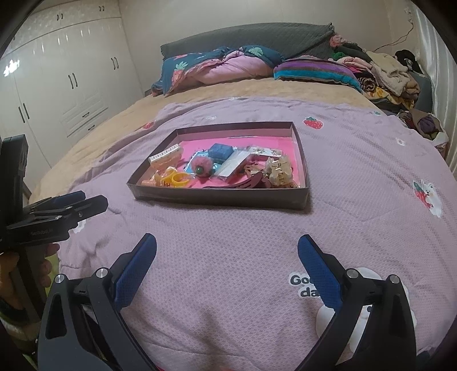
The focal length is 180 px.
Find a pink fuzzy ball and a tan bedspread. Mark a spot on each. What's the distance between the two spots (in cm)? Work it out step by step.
Pink fuzzy ball: pixel (200, 165), depth: about 29.8 cm
Tan bedspread: pixel (89, 148), depth: about 71.4 cm
Gap in the image plane: about 71.5 cm
Depth gap = 71.4 - 29.8 = 41.6 cm
Straight-line distance = sqrt(gap in the image plane^2 + depth gap^2) = sqrt(71.5^2 + 41.6^2) = 82.7 cm
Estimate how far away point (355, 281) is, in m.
0.056
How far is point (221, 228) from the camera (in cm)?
22.8
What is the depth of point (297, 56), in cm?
139.6
